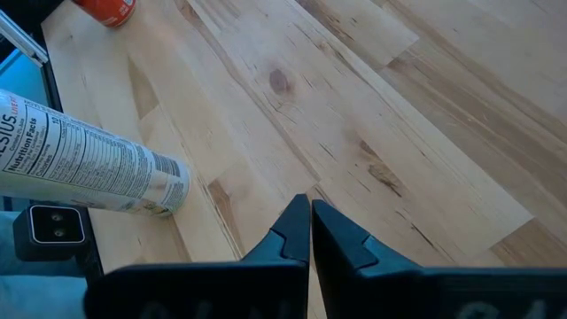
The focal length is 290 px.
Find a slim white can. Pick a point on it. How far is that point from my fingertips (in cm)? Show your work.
Where the fingertips would meet: at (316, 208), depth ≈ 10.9 cm
Slim white can: at (69, 164), depth ≈ 17.6 cm
Ahead = object depth - fingertip depth = 17.6 - 10.9 = 6.7 cm
Right of the fingertips ≈ -14.6 cm
Down from the fingertips ≈ -1.5 cm
Total distance = sqrt(ahead^2 + right^2 + down^2) = sqrt(6.7^2 + (-14.6)^2 + (-1.5)^2) = 16.1 cm
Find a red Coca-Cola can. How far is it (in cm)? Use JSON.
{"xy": [112, 18], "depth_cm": 38.2}
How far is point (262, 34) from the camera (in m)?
0.30
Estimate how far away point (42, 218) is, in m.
0.27
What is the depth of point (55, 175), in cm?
17.0
